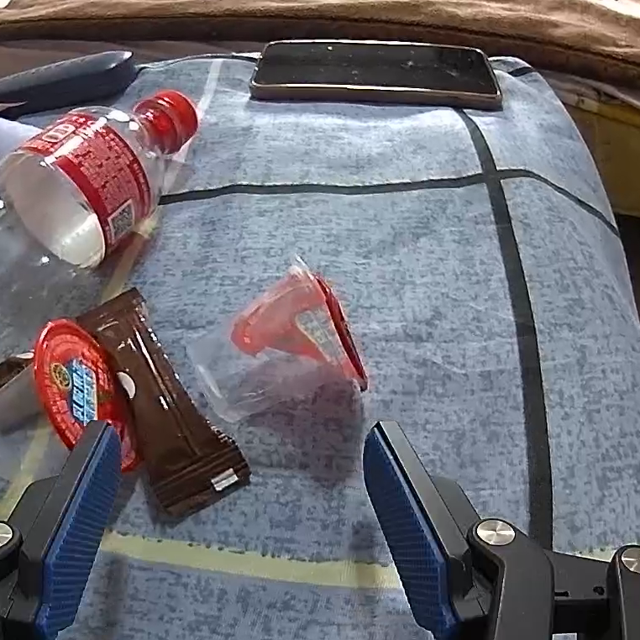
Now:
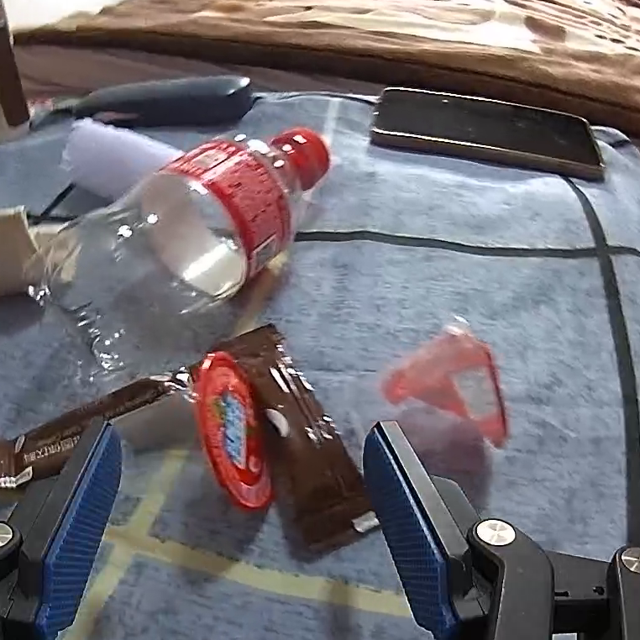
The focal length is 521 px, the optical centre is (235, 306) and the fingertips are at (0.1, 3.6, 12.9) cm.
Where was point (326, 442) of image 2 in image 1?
[174, 401]
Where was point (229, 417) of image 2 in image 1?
[76, 383]
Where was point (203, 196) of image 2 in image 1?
[56, 171]
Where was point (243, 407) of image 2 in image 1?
[93, 372]
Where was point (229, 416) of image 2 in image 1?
[76, 382]
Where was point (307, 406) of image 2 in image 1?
[156, 366]
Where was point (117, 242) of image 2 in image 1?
out of view
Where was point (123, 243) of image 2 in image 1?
out of view
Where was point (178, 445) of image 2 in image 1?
[43, 420]
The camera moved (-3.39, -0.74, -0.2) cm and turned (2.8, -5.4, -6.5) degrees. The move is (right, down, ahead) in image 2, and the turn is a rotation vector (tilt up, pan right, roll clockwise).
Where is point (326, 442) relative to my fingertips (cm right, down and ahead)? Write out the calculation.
In image 1: (174, 401)
Lens distortion: small
With the camera's turn undone = (174, 401) rotated by (-2.8, 5.4, 6.5) degrees = (211, 422)
Shift in x = 211 - 326 = -115 px
Pixels from centre = 211 - 235 = -24 px
Depth = (focal length · move right - pixels from centre · move ahead) / shift = (521 · (-3.39) - (-24) · (-0.2)) / (-115) = (-1766.19 - 4.8) / (-115) = -1770.99 / (-115) = 15.4 cm
Right of the camera ≈ 2.8 cm
Down from the camera ≈ 4.2 cm
From the fingertips = (right, down, depth) - fingertips = (2.8, 4.2, 15.4) - (0.1, 3.6, 12.9) = (2.7, 0.6, 2.5) cm
Between the fingers? no
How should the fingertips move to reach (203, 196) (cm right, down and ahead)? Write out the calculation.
In image 1: (56, 171)
Lens distortion: too large to triangulate
Depth ≈ 18.9 cm
Right of the camera = (x - centre x) · depth / focal length = (203 - 235) · 18.9 / 521 = -1.2 cm
Down from the camera = (y - centre y) · depth / focal length = (196 - 306) · 18.9 / 521 = -4.0 cm
From the fingertips = (right, down, depth) - fingertips = (-1.2, -4.0, 18.9) - (0.1, 3.6, 12.9) = (-1.3, -7.6, 6.0) cm
Between the fingers? no
